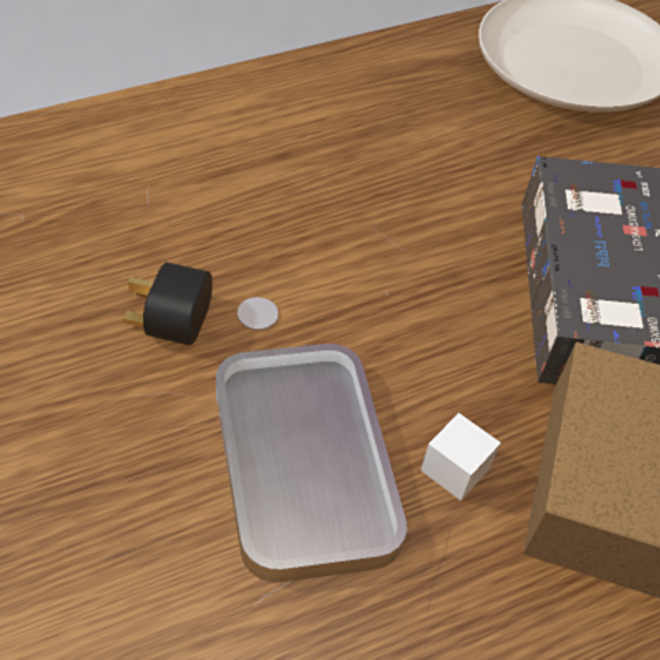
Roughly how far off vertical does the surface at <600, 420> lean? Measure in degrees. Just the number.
90
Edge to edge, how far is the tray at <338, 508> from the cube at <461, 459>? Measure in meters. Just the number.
0.019
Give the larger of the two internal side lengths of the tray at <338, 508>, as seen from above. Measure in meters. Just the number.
0.122
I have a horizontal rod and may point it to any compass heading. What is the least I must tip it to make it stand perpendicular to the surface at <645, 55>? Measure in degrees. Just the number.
68
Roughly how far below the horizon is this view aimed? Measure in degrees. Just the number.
50
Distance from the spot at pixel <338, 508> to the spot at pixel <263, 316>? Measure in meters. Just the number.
0.134
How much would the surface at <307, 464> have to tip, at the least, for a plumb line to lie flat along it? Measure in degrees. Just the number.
90
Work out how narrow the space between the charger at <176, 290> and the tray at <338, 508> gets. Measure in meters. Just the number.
0.025
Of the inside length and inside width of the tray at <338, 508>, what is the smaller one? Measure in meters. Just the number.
0.073
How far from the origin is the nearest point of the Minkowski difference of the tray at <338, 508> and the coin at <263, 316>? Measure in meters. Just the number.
0.026
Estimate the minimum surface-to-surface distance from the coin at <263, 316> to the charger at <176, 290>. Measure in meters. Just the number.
0.017
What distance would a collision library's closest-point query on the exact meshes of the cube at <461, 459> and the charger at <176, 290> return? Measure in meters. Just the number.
0.146
